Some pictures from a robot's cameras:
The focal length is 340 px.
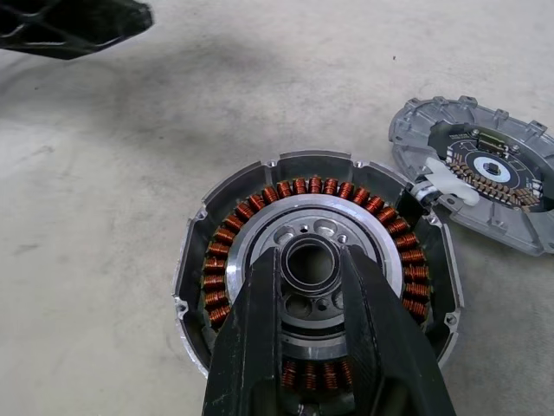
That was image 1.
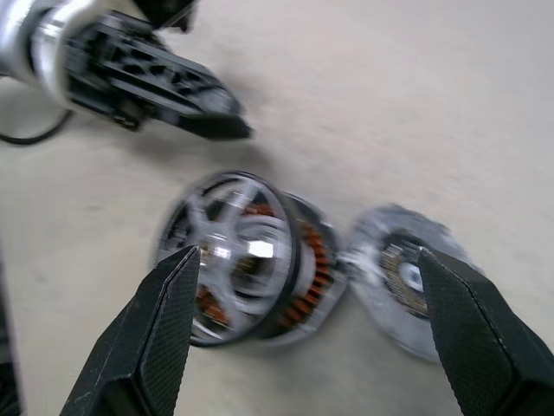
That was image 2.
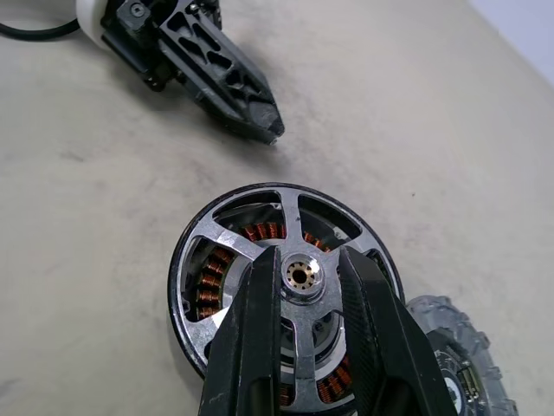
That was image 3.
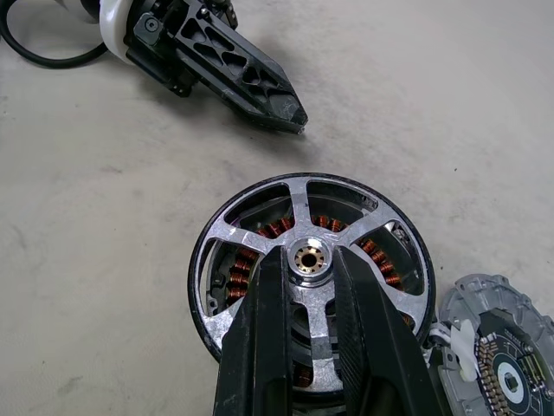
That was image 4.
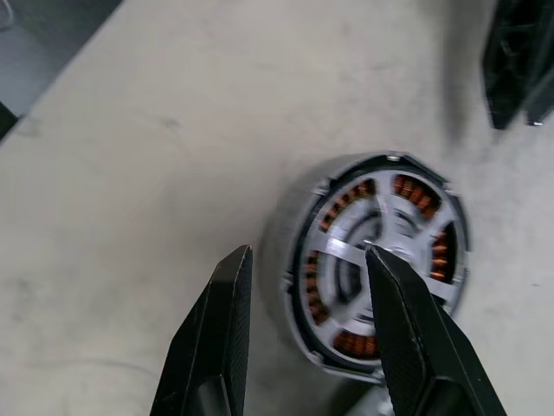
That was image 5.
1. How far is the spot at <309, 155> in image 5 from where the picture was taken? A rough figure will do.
approximately 15 cm
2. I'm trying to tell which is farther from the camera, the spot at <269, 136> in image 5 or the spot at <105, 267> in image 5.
the spot at <269, 136> in image 5
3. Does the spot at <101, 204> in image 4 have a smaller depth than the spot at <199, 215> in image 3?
no
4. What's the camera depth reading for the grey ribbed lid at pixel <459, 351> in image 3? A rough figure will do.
approximately 15 cm
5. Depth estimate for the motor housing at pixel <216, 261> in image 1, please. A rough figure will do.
approximately 11 cm
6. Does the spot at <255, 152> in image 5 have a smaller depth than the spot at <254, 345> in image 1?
no
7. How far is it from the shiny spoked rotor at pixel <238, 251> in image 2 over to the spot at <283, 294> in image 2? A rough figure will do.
approximately 3 cm
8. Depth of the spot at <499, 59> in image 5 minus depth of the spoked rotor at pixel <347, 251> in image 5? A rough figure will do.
approximately 2 cm
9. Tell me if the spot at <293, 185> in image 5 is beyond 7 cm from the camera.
yes
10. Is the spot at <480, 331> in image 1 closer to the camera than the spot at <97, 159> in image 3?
yes
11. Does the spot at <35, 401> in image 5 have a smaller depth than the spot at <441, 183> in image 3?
yes
